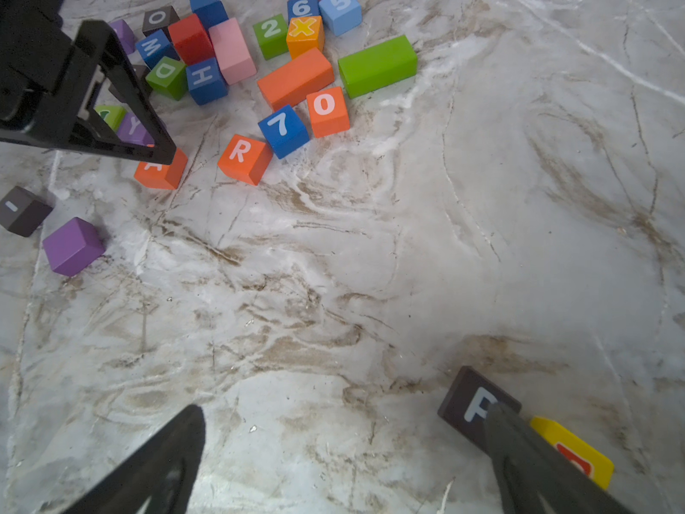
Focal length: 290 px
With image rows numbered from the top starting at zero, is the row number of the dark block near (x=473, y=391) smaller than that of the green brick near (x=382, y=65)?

no

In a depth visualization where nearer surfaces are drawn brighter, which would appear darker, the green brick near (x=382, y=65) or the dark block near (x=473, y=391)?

the green brick

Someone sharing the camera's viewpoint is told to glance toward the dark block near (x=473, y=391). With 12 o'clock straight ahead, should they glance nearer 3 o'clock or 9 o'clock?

3 o'clock

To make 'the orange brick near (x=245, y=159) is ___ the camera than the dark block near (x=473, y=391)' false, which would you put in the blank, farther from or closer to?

closer to

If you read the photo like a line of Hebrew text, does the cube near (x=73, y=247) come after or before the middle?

after

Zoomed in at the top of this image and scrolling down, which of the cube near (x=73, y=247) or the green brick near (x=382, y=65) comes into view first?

the green brick

